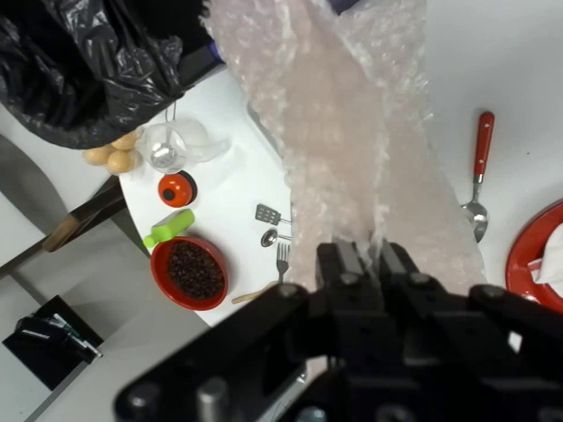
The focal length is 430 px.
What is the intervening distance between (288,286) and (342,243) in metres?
0.04

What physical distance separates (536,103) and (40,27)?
0.56 meters

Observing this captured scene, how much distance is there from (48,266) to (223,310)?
2.574 feet

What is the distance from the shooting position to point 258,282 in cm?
83.4

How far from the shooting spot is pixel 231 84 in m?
0.69

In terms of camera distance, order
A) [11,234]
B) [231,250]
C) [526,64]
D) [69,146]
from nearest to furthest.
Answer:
[69,146] < [526,64] < [231,250] < [11,234]

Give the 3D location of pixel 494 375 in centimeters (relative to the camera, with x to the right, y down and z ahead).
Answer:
(4.2, 3.2, 8.5)

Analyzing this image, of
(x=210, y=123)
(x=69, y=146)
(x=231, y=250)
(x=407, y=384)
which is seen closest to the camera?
(x=407, y=384)

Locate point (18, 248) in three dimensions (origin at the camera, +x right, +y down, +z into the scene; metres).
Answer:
(-0.758, 0.107, 1.232)

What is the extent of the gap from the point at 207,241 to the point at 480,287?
0.74 metres

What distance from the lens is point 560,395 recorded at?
0.08m

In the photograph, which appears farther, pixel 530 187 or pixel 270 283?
pixel 270 283

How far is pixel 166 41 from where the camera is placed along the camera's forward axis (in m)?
0.29

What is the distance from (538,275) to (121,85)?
58.3 centimetres

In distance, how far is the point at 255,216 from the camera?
2.546 ft

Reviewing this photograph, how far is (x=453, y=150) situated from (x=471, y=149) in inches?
0.93

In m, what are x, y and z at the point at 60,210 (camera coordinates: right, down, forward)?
(-0.728, -0.001, 1.411)

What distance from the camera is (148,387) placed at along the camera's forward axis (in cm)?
8.5

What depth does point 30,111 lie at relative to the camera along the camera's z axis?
348 millimetres

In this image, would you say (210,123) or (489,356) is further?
(210,123)

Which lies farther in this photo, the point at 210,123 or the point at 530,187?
the point at 210,123

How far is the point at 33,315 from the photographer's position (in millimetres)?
1187

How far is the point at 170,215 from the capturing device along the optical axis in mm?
816
